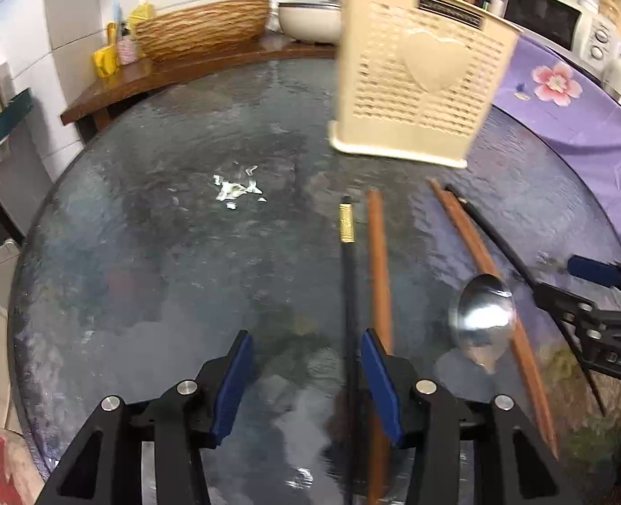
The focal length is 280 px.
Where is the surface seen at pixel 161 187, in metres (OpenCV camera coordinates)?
(-0.122, -0.054, 0.197)

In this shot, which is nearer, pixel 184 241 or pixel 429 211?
pixel 184 241

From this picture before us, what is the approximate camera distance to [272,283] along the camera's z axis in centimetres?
14.9

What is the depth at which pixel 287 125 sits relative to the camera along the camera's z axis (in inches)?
10.22

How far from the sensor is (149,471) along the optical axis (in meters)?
0.08

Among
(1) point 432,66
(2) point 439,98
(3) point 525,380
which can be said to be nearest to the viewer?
(3) point 525,380

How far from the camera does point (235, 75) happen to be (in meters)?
0.39

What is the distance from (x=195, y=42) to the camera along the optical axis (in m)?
0.46

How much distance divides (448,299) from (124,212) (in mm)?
240

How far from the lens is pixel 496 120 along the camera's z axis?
0.35m

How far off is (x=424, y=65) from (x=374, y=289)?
0.550 ft

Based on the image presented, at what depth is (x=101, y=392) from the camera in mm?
101

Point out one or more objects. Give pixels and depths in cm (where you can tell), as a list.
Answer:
- spoon (485,317): 11.7 cm
- glass table (154,254)
- black gold-banded chopstick (348,303): 14.3 cm
- brown chopstick (380,276): 15.1 cm
- cream utensil holder (418,80): 16.7 cm

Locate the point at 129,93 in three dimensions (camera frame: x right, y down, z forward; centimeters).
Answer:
(-42.2, -38.0, 45.5)

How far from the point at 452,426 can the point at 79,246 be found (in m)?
0.25

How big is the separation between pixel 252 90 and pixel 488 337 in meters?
0.39

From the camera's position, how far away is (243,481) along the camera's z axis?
0.282 ft

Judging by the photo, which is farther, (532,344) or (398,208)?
(398,208)
